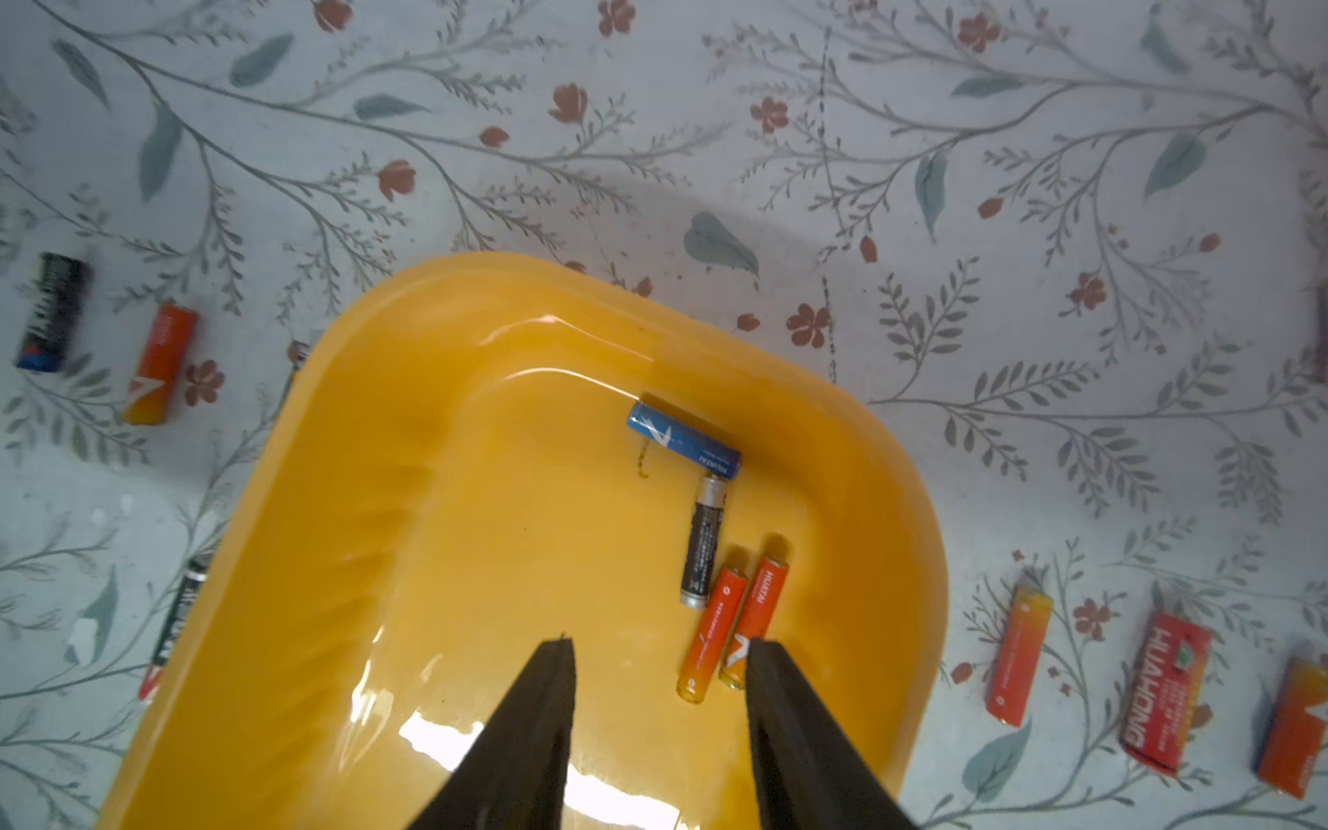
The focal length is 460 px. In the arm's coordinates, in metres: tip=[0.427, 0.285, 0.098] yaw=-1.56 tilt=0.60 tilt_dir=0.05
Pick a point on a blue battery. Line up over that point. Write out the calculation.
Blue battery: pixel (666, 430)
Spot straight below the gripper: (666, 583)
Gap right in the picture ≈ 0.000 m
Gap up in the picture ≈ 0.052 m
Picture right, in the arm's axes = (cos(yaw), sin(yaw)) = (cos(-1.56), sin(-1.56)) = (0.011, -1.000)
Picture up, in the arm's axes = (-sin(yaw), cos(yaw)) = (1.000, 0.011)
Move = gap right × picture right + gap up × picture up = 0.000 × (0.011, -1.000) + 0.052 × (1.000, 0.011) = (0.052, 0.001) m
Goal = tip + move = (0.427, 0.285) + (0.052, 0.001) = (0.479, 0.286) m
Length of the move = √(0.052² + 0.001²) = 0.052 m
Lined up before the move (within 0.02 m)? 0.052 ≥ 0.02, so no
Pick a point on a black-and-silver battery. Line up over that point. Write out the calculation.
Black-and-silver battery: pixel (707, 514)
Spot straight below the gripper: (666, 583)
Gap right in the picture ≈ 0.014 m
Gap up in the picture ≈ 0.024 m
Picture right, in the arm's axes = (cos(yaw), sin(yaw)) = (cos(-1.56), sin(-1.56)) = (0.011, -1.000)
Picture up, in the arm's axes = (-sin(yaw), cos(yaw)) = (1.000, 0.011)
Move = gap right × picture right + gap up × picture up = 0.014 × (0.011, -1.000) + 0.024 × (1.000, 0.011) = (0.024, -0.014) m
Goal = tip + move = (0.427, 0.285) + (0.024, -0.014) = (0.451, 0.271) m
Length of the move = √(0.024² + (-0.014)²) = 0.028 m
Lined up before the move (within 0.02 m)? 0.028 ≥ 0.02, so no
